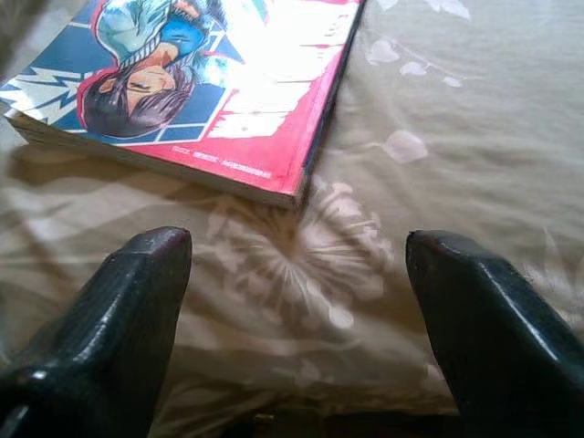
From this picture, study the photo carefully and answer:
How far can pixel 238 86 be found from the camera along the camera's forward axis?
0.187m

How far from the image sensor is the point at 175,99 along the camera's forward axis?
0.182 meters

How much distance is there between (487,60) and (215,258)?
0.617ft

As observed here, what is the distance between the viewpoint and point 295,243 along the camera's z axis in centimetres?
16.4

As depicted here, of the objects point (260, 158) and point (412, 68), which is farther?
point (412, 68)

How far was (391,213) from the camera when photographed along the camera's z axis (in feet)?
0.544

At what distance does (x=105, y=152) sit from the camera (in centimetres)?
17.3

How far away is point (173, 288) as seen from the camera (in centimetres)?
8.4

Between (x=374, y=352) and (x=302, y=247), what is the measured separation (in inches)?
2.28

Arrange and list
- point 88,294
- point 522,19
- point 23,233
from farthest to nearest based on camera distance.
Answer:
point 522,19, point 23,233, point 88,294

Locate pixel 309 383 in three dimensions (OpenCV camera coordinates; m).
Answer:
(0.010, 0.081, 0.174)

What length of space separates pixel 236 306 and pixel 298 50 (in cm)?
14.0

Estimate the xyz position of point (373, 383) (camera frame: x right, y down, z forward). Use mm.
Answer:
(39, 78, 169)

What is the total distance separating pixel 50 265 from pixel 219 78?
12.0cm

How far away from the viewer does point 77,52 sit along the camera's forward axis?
193mm

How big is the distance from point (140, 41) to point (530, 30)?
231 mm

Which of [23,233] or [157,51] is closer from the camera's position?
[23,233]

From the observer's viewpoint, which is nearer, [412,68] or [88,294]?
[88,294]

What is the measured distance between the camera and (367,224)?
16.5 cm

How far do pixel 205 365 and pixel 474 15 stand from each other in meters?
0.258

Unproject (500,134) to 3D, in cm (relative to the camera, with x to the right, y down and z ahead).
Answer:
(10.7, -4.1, 18.3)

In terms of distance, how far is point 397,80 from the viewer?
0.653 ft

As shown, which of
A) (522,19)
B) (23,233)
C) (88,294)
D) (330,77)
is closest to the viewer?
(88,294)
